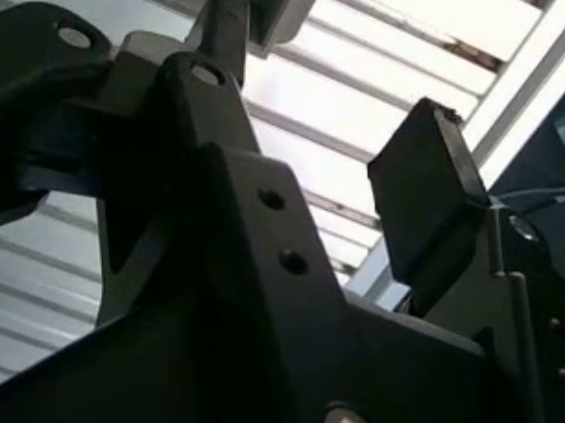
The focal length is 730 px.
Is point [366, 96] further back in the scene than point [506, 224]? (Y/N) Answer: Y
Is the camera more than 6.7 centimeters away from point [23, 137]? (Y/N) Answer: Y
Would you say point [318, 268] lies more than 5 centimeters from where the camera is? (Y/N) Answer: Y
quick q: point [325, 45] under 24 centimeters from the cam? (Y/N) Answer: N
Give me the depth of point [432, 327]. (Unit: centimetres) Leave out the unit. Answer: 9.4
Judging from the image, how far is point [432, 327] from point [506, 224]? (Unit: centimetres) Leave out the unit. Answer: 3.3
